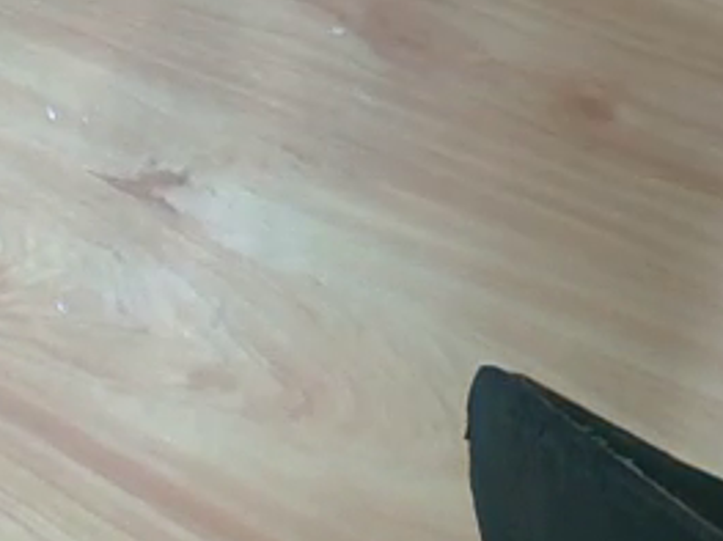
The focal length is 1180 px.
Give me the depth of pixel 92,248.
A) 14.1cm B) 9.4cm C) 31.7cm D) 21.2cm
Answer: C
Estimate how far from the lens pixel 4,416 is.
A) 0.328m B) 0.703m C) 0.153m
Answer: A
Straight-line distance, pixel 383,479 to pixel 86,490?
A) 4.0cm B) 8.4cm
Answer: B
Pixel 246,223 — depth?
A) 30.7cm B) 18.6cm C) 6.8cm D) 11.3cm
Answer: A
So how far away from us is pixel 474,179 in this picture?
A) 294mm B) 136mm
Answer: A
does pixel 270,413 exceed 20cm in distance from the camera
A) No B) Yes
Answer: B
